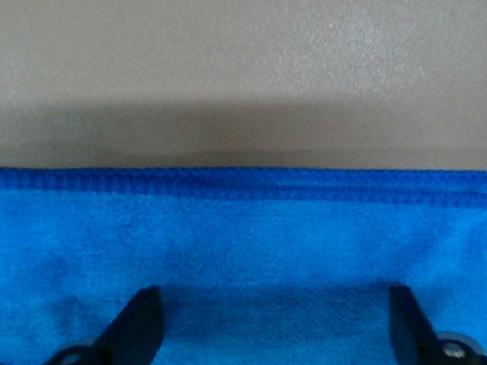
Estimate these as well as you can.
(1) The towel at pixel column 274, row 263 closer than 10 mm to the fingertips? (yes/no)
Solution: No.
